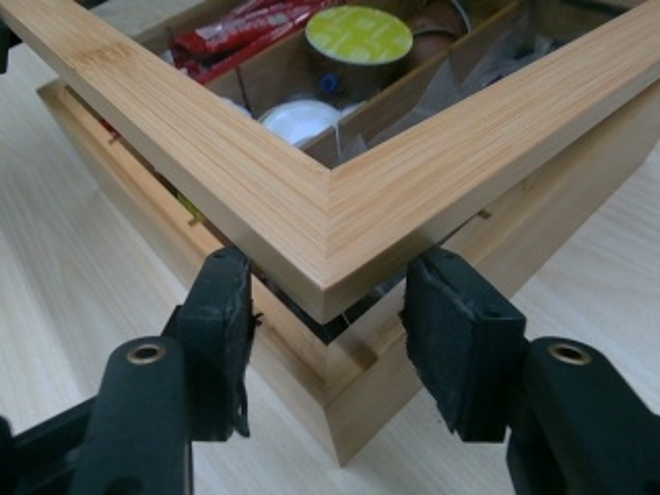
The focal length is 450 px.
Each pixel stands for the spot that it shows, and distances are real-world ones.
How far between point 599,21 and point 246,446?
25.1 cm

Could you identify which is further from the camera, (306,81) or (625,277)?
(306,81)

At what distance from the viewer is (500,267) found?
0.158 m

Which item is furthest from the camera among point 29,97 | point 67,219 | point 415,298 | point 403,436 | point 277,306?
point 29,97

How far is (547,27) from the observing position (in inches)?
9.23

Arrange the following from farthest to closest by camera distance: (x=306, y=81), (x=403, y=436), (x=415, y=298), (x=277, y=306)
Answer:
(x=306, y=81) → (x=403, y=436) → (x=277, y=306) → (x=415, y=298)

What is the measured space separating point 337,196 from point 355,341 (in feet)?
0.144

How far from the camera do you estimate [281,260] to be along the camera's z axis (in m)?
0.082

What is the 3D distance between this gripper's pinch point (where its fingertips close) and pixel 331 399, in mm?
34

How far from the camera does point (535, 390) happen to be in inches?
2.61

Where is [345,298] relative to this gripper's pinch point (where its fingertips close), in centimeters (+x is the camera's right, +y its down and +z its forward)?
(0.4, 0.3, -3.0)

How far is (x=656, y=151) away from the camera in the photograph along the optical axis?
262mm

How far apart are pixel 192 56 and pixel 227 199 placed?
165mm

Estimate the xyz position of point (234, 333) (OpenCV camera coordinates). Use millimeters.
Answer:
(-16, 14, 73)

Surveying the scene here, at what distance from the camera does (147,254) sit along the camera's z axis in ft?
0.804

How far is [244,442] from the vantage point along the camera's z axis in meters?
0.181

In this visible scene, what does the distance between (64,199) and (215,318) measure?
26.6 centimetres

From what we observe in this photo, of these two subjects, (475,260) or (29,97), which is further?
(29,97)

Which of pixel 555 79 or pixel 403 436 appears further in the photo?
pixel 403 436

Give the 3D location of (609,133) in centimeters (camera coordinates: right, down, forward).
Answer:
(10.0, -4.1, 17.0)

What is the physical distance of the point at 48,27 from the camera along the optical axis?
0.171 m

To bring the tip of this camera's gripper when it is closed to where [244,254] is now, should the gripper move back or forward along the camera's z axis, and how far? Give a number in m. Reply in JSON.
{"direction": "back", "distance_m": 0.020}

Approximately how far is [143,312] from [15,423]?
2.91 inches

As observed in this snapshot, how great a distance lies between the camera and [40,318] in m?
0.224

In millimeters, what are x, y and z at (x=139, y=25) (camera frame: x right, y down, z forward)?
(-185, -215, 417)

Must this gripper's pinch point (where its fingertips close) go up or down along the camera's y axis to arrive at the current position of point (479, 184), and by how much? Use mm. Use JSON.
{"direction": "up", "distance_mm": 19}

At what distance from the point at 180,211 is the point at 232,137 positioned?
64mm
